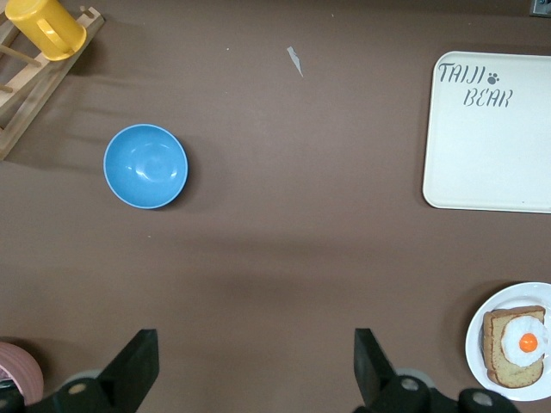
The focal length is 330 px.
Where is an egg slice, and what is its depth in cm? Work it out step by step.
Pixel: (525, 339)
Endpoints: (514, 363), (534, 318)
Size in the image = √((534 - 514)² + (363 - 318)²) = 49 px
Physical size ≈ 8.5 cm
Depth = focal length × physical size / size in the image = 330 × 8.5 / 49 = 57.2 cm
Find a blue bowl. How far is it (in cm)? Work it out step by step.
Pixel: (144, 159)
Endpoints: (115, 136), (176, 197)
Size in the image = √((176 - 115)² + (197 - 136)²) = 86 px
Physical size ≈ 13.3 cm
Depth = focal length × physical size / size in the image = 330 × 13.3 / 86 = 51.0 cm
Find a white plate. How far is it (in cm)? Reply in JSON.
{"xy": [527, 292], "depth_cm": 58.2}
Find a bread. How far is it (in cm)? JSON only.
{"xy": [511, 376], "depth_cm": 57.9}
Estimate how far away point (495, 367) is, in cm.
57.5
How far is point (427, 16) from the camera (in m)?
0.553
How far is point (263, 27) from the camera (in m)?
0.555
